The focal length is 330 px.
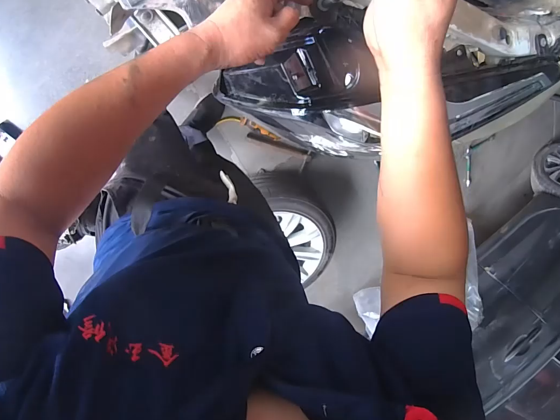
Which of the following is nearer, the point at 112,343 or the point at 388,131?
the point at 112,343

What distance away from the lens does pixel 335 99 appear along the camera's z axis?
0.41 metres

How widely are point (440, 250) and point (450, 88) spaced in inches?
10.58

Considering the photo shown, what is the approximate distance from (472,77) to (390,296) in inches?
13.24

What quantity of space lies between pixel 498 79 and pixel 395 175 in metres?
0.30

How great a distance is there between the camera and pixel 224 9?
0.28 m

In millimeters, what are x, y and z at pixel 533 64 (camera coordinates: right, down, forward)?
(419, -226, 383)

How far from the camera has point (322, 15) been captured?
35.2cm

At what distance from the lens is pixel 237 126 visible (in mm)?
1331

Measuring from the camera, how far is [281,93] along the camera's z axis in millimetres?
429

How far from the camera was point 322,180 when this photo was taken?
1.63 metres

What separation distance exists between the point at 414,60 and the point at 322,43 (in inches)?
7.57

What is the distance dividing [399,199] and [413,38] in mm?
147

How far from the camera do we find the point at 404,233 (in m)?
0.30

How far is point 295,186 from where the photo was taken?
5.073 ft

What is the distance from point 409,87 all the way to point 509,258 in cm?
187.8

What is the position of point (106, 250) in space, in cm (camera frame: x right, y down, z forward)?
(-26.5, 6.7, 45.6)

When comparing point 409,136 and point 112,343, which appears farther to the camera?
point 409,136

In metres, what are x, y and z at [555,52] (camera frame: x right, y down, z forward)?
(0.491, -0.262, 0.379)

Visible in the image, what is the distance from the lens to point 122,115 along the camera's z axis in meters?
0.25
